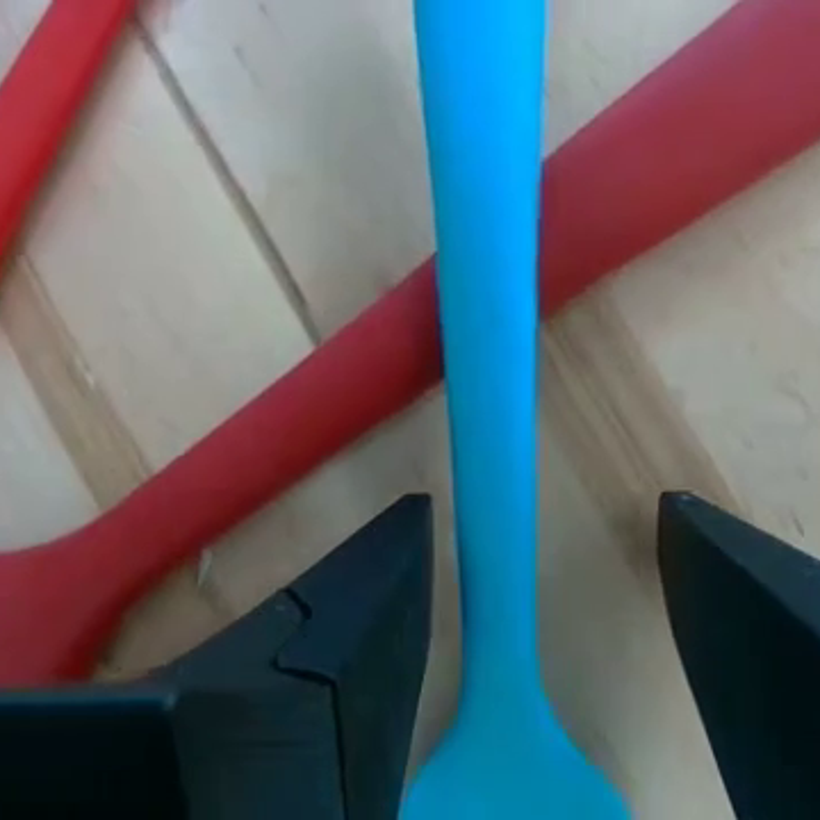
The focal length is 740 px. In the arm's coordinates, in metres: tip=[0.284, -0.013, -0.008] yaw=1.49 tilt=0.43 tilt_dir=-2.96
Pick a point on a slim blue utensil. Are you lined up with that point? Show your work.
Slim blue utensil: at (506, 771)
Going straight down, the gripper lands at: (562, 529)
Gap right in the picture ≈ -0.008 m
Gap up in the picture ≈ -0.035 m
Picture right, in the arm's axes = (cos(yaw), sin(yaw)) = (cos(1.49), sin(1.49)) = (0.081, 0.997)
Picture up, in the arm's axes = (-sin(yaw), cos(yaw)) = (-0.997, 0.081)
Move = gap right · picture right + gap up · picture up = -0.008 · (0.081, 0.997) + (-0.035) · (-0.997, 0.081) = (0.034, -0.011) m
Goal = tip + move = (0.284, -0.013) + (0.034, -0.011) = (0.318, -0.024) m
Length of the move = √(0.034² + (-0.011)²) = 0.036 m
Lined up (within 0.02 m)? 0.036 ≥ 0.02, so no
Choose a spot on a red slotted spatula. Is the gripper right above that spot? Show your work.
Red slotted spatula: at (1, 618)
Going straight down, the gripper lands at: (562, 529)
Gap right in the picture ≈ -0.086 m
Gap up in the picture ≈ -0.014 m
Picture right, in the arm's axes = (cos(yaw), sin(yaw)) = (cos(1.49), sin(1.49)) = (0.081, 0.997)
Picture up, in the arm's axes = (-sin(yaw), cos(yaw)) = (-0.997, 0.081)
Move = gap right · picture right + gap up · picture up = -0.086 · (0.081, 0.997) + (-0.014) · (-0.997, 0.081) = (0.007, -0.087) m
Goal = tip + move = (0.284, -0.013) + (0.007, -0.087) = (0.291, -0.100) m
Length of the move = √(0.007² + (-0.087)²) = 0.087 m
Lined up (within 0.02 m)? 0.087 ≥ 0.02, so no
